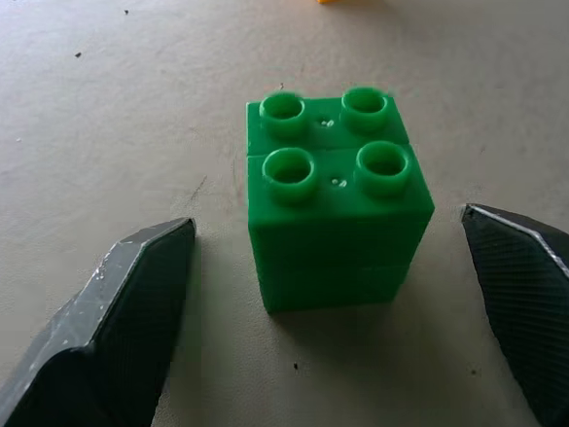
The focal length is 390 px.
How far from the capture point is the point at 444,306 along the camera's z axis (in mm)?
91

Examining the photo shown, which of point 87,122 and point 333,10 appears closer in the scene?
point 87,122

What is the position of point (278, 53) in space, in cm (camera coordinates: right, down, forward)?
(-0.2, -6.5, 15.6)

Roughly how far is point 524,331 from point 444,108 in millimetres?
85

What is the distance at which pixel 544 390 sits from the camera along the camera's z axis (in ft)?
0.217

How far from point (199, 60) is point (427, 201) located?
123mm

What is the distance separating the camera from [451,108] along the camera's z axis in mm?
131

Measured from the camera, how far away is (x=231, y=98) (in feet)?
0.459

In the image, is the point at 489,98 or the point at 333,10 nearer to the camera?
the point at 489,98

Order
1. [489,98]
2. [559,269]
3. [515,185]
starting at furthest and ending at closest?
[489,98] > [515,185] > [559,269]

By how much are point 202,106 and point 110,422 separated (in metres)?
0.105

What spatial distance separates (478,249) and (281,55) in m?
0.108

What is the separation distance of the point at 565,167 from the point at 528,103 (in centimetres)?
3.1

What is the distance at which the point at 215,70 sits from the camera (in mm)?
151

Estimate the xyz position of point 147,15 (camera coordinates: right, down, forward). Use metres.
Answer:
(-0.065, -0.094, 0.181)

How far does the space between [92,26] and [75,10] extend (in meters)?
0.021

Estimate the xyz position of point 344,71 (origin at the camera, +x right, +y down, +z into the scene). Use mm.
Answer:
(23, -55, 147)

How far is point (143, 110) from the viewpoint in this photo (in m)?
0.138

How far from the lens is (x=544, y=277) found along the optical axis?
0.067 metres

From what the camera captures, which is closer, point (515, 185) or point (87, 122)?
point (515, 185)

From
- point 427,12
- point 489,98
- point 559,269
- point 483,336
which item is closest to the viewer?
point 559,269

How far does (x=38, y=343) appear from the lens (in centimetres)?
5.7

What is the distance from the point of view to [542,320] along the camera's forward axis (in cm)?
6.7
